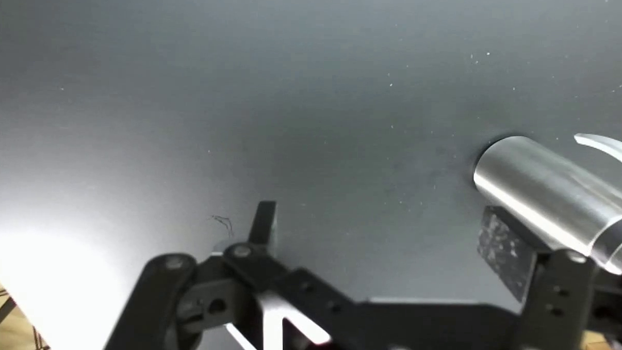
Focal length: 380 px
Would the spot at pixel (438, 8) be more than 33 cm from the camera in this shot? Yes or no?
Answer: yes
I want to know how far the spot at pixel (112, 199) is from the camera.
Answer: 48.6 cm
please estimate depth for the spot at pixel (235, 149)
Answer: 47.7 cm
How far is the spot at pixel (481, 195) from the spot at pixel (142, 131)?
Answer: 46.1 cm
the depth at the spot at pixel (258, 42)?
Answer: 42.8 cm
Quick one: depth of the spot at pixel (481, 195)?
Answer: 53.8 cm
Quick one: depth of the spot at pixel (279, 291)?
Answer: 9.0 cm
